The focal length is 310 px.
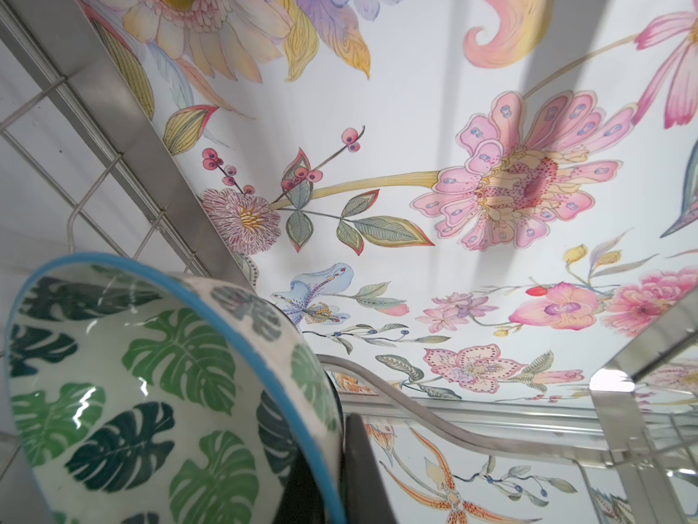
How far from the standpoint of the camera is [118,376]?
0.113 m

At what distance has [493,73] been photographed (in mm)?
202

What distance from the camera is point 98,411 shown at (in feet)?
0.368

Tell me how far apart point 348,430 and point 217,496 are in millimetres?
75

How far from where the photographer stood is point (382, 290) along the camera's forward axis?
0.398 meters

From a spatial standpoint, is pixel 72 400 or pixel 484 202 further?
pixel 484 202

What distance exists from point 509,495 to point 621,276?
0.416 metres

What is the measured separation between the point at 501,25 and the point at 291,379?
21.5 centimetres

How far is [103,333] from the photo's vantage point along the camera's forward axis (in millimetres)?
104

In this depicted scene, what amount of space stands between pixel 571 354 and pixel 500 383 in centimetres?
13.0

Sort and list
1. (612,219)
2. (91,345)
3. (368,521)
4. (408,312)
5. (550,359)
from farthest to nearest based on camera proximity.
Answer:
1. (550,359)
2. (408,312)
3. (612,219)
4. (91,345)
5. (368,521)

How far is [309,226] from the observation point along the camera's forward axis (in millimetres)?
318

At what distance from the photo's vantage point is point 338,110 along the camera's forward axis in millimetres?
224

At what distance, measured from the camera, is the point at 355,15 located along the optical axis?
18.0cm

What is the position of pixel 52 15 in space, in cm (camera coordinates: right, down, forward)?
(-11.9, -9.2, 11.4)

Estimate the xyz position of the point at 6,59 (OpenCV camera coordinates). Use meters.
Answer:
(-0.133, -0.073, 0.110)

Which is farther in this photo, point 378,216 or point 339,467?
point 378,216

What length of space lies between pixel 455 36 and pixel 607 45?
87 mm

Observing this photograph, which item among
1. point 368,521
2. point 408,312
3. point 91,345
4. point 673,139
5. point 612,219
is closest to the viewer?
point 368,521

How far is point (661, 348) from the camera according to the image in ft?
0.700

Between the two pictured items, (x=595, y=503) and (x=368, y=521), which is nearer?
(x=368, y=521)

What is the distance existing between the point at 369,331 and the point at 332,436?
0.412 meters

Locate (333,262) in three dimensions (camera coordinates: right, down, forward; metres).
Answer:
(-0.020, 0.000, 0.362)
